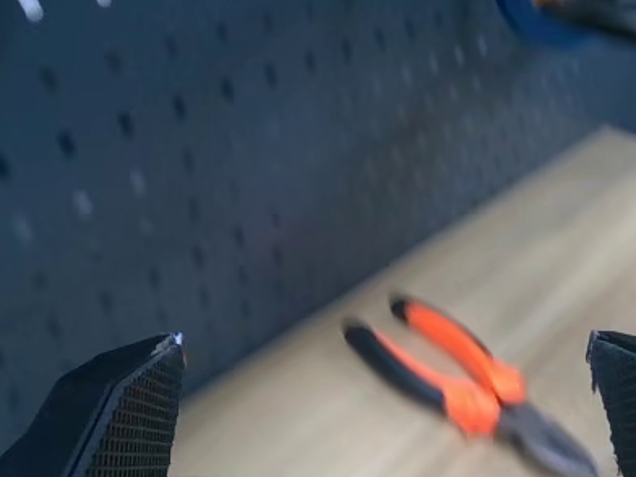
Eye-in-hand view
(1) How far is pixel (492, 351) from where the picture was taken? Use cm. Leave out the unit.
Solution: 37.0
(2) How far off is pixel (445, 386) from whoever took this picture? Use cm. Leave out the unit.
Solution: 32.5
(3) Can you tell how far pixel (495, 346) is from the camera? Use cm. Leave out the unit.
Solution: 37.2
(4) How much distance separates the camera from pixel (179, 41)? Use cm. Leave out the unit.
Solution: 24.2
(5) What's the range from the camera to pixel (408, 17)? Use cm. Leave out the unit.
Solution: 32.7
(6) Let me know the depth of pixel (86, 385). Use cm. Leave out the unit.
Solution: 7.9
